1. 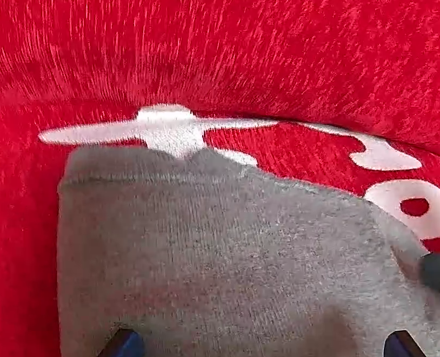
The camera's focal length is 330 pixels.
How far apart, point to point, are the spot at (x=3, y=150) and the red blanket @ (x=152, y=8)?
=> roughly 13.7 cm
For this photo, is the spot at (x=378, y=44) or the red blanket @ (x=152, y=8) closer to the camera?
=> the red blanket @ (x=152, y=8)
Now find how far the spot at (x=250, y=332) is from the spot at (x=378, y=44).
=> roughly 15.9 cm
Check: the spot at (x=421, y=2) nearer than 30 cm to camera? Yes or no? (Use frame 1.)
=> yes
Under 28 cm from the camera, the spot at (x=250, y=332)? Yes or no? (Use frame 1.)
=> yes
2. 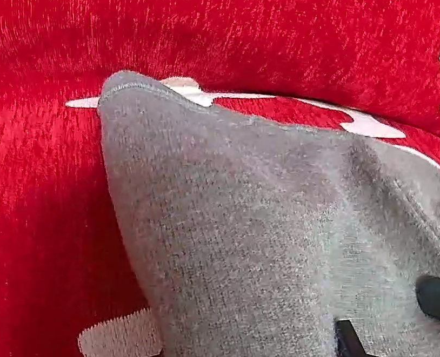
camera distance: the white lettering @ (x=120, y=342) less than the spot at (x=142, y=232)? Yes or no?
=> no
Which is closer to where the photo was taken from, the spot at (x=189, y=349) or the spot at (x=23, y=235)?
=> the spot at (x=189, y=349)
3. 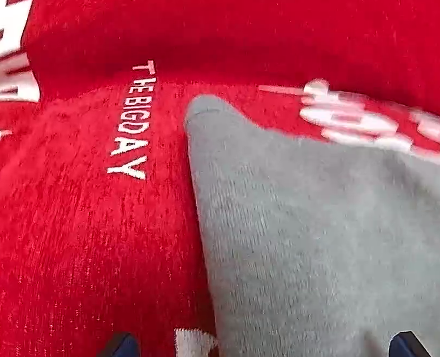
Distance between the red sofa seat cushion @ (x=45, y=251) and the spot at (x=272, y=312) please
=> roughly 17.3 cm
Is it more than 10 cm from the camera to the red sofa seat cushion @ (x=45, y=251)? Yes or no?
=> yes
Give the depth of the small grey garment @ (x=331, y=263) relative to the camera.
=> roughly 15.2 cm
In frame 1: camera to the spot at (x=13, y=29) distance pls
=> roughly 12.1 cm
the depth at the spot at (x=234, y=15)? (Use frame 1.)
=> roughly 14.0 cm
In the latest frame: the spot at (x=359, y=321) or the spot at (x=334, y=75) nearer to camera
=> the spot at (x=359, y=321)
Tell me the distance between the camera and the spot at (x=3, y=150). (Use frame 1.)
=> roughly 19.0 cm
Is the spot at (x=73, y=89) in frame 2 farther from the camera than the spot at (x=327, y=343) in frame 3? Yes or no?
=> yes
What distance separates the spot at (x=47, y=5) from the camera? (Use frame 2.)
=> roughly 15.9 cm
